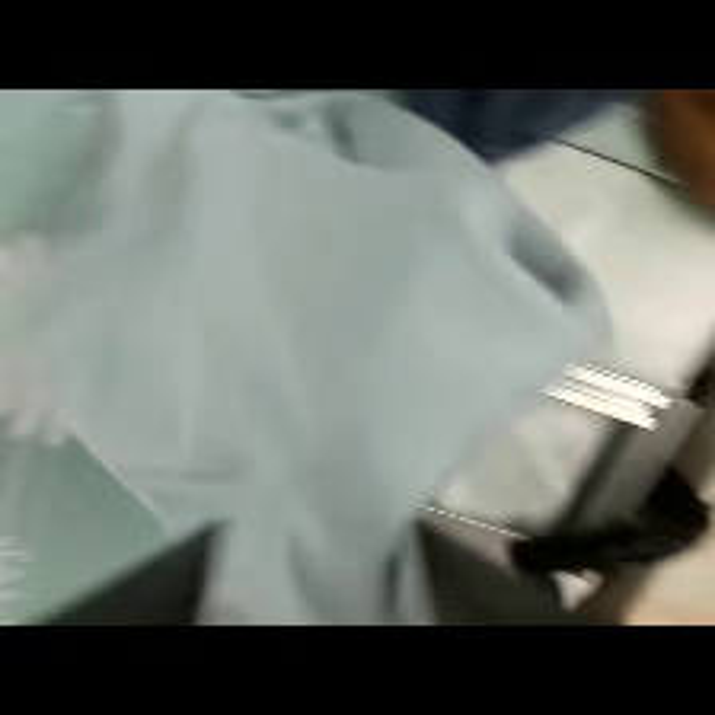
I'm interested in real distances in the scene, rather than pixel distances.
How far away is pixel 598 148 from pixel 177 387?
268 millimetres

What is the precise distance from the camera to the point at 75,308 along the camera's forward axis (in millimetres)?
423

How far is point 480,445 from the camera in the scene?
439 mm

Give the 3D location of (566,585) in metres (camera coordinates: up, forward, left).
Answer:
(-0.119, 0.462, -0.161)

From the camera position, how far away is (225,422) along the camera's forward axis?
0.428 meters

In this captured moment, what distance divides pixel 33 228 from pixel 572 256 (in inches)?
11.99

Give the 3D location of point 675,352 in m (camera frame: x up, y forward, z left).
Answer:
(0.026, 0.422, -0.210)

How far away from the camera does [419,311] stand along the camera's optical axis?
1.314ft

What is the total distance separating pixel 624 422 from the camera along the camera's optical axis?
1.425 feet

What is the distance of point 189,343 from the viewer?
1.386 feet

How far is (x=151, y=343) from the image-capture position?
1.396 ft

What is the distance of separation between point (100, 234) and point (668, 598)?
41.0 centimetres

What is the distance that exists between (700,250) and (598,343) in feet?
0.237

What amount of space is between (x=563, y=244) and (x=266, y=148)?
6.80 inches

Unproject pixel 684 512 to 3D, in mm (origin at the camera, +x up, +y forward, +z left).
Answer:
(-70, 447, -228)

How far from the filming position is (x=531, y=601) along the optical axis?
5.58 inches

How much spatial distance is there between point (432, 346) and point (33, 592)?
0.299 meters

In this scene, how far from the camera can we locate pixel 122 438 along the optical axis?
438 mm
